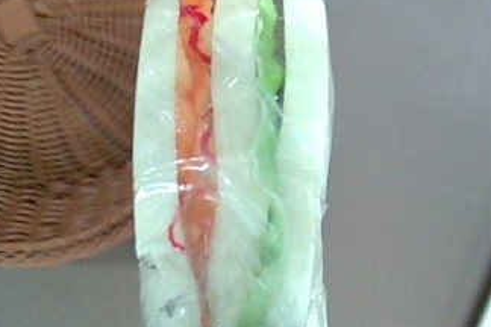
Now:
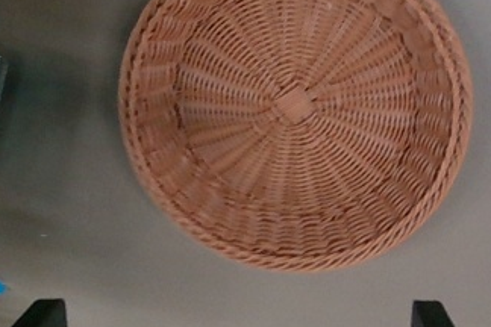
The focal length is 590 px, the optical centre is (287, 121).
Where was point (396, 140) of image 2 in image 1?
hidden
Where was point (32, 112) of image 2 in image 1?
out of view
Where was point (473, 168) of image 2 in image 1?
hidden
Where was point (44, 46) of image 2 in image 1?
out of view
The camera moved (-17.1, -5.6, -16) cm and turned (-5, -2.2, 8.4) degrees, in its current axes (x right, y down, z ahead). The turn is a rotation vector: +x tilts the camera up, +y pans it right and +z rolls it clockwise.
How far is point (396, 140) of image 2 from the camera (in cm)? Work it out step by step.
Match in image 1: hidden, so can't triangulate
Estimated depth ≈ 52.7 cm
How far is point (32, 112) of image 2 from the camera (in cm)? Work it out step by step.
Match in image 1: out of view, so can't triangulate
Estimated depth ≈ 56.9 cm
